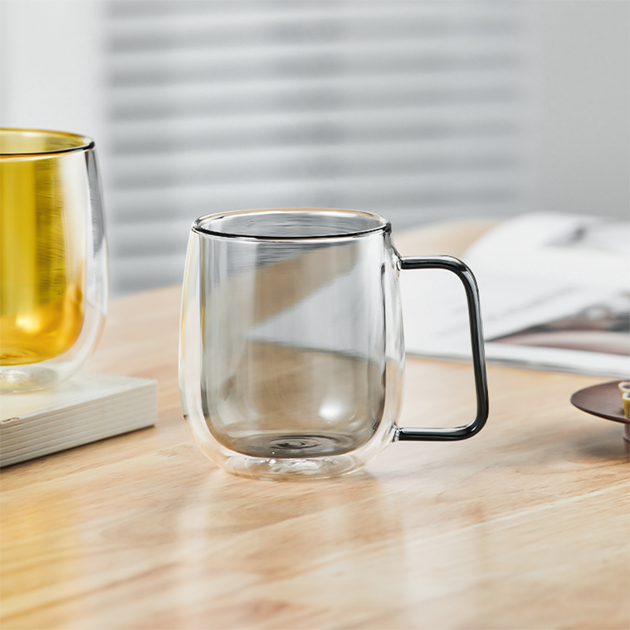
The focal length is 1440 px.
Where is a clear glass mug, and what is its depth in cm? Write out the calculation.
Pixel: (302, 342)
Edge pixels: (257, 210), (345, 472)
Size in the image = sqrt((345 - 257)**2 + (472 - 210)**2) = 276 px
Physical size ~ 10.7 cm
Depth = focal length * physical size / size in the image = 1440 * 10.7 / 276 = 55.8 cm
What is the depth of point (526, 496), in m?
0.561
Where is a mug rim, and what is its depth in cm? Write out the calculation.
Pixel: (316, 237)
Edge pixels: (193, 226), (390, 224)
Size in the image = sqrt((390 - 193)**2 + (226 - 224)**2) = 197 px
Physical size ~ 7.7 cm
Depth = focal length * physical size / size in the image = 1440 * 7.7 / 197 = 56.3 cm
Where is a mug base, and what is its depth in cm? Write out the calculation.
Pixel: (290, 467)
Edge pixels: (223, 467), (361, 467)
Size in the image = 361 - 223 = 138 px
Physical size ~ 5.6 cm
Depth = focal length * physical size / size in the image = 1440 * 5.6 / 138 = 58.4 cm
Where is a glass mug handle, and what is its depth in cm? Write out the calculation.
Pixel: (473, 341)
Edge pixels: (451, 256), (459, 439)
Size in the image = sqrt((459 - 451)**2 + (439 - 256)**2) = 183 px
Physical size ~ 7.3 cm
Depth = focal length * physical size / size in the image = 1440 * 7.3 / 183 = 57.4 cm
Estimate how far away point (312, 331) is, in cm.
54.5
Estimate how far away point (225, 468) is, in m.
0.584
